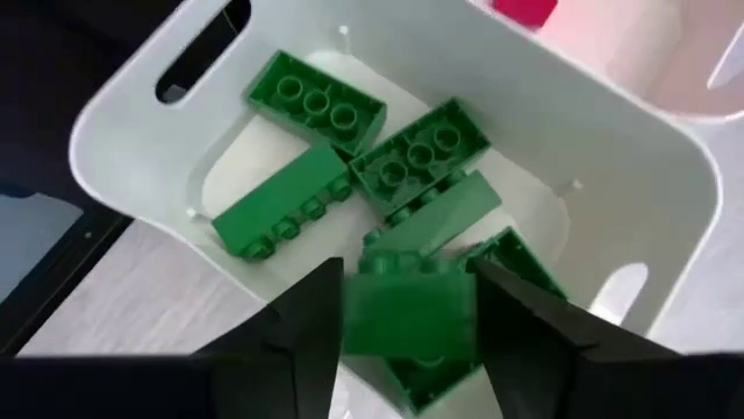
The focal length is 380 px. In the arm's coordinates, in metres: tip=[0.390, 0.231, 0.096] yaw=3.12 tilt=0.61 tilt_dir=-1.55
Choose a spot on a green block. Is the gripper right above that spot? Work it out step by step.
Green block: pixel (409, 313)
Where the gripper would land: (406, 275)
Error right in the picture ≈ 0.000 m
Error up in the picture ≈ -0.010 m
Picture right, in the arm's axes = (cos(yaw), sin(yaw)) = (cos(3.12), sin(3.12)) = (-1.000, 0.022)
Picture up, in the arm's axes = (-sin(yaw), cos(yaw)) = (-0.022, -1.000)
Move = error right × picture right + error up × picture up = 0.000 × (-1.000, 0.022) + (-0.010) × (-0.022, -1.000) = (0.000, 0.010) m
New position = tip + move = (0.390, 0.231) + (0.000, 0.010) = (0.390, 0.241) m
Distance to move = √(0.000² + 0.010²) = 0.010 m
Lined up (within 0.02 m)? 0.010 < 0.02, so yes
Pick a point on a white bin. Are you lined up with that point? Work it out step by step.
White bin: pixel (128, 122)
Where the gripper would land: (406, 275)
Error right in the picture ≈ -0.102 m
Error up in the picture ≈ 0.059 m
Picture right, in the arm's axes = (cos(yaw), sin(yaw)) = (cos(3.12), sin(3.12)) = (-1.000, 0.022)
Picture up, in the arm's axes = (-sin(yaw), cos(yaw)) = (-0.022, -1.000)
Move = error right × picture right + error up × picture up = -0.102 × (-1.000, 0.022) + 0.059 × (-0.022, -1.000) = (0.101, -0.061) m
New position = tip + move = (0.390, 0.231) + (0.101, -0.061) = (0.491, 0.170) m
Distance to move = √(0.101² + (-0.061)²) = 0.118 m
Lined up (within 0.02 m)? 0.118 ≥ 0.02, so no
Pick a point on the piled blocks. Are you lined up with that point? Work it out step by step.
Piled blocks: pixel (348, 157)
Where the gripper would land: (406, 275)
Error right in the picture ≈ -0.022 m
Error up in the picture ≈ 0.062 m
Picture right, in the arm's axes = (cos(yaw), sin(yaw)) = (cos(3.12), sin(3.12)) = (-1.000, 0.022)
Picture up, in the arm's axes = (-sin(yaw), cos(yaw)) = (-0.022, -1.000)
Move = error right × picture right + error up × picture up = -0.022 × (-1.000, 0.022) + 0.062 × (-0.022, -1.000) = (0.021, -0.062) m
New position = tip + move = (0.390, 0.231) + (0.021, -0.062) = (0.411, 0.169) m
Distance to move = √(0.021² + (-0.062)²) = 0.065 m
Lined up (within 0.02 m)? 0.065 ≥ 0.02, so no
